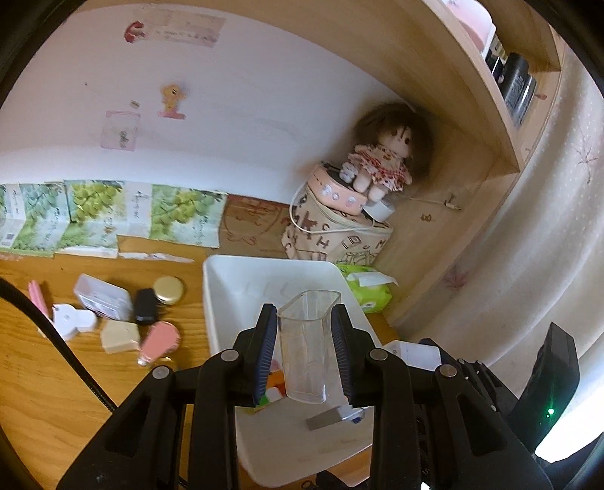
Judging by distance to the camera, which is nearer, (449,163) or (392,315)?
(449,163)

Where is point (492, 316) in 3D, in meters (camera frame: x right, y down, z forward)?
(0.353, 0.119, 0.312)

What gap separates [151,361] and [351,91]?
55.8 centimetres

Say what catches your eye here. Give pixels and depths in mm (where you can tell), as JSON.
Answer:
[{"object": "white bin", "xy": [227, 279], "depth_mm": 362}, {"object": "clear cup", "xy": [307, 347]}]

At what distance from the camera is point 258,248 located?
0.51m

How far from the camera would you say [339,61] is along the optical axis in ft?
1.03

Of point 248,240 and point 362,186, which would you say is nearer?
point 362,186

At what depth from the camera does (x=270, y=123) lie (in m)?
0.37

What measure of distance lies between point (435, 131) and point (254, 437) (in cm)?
63.4

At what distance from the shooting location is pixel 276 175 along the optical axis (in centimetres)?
45.2

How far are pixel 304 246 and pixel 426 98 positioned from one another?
0.38 meters

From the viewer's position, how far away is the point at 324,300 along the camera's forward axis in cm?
13.6

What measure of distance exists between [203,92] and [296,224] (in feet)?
1.05

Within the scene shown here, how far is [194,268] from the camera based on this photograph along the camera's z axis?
392 mm

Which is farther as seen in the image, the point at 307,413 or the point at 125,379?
the point at 307,413

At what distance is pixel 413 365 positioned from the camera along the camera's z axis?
0.16 m

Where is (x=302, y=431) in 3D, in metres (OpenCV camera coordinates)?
(0.000, 0.248, 0.252)

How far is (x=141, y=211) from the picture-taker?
380 millimetres
